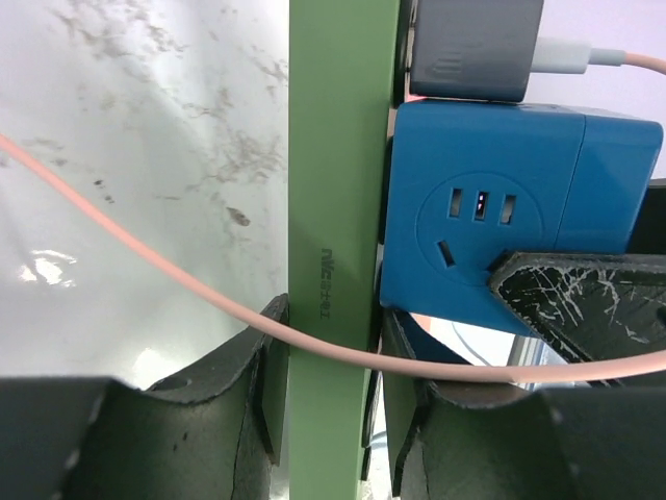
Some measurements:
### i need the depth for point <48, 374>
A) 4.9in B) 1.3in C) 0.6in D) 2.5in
A) 4.9in

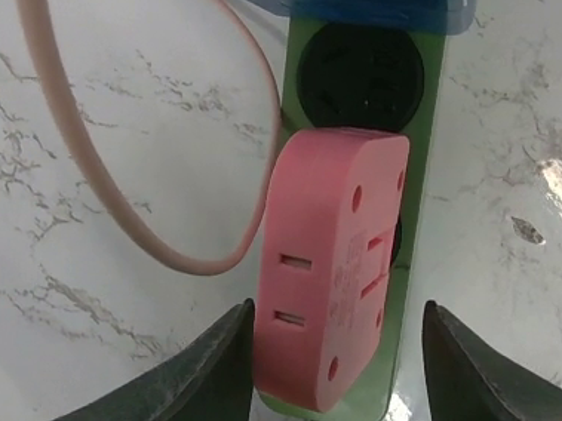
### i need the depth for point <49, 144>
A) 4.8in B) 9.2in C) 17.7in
B) 9.2in

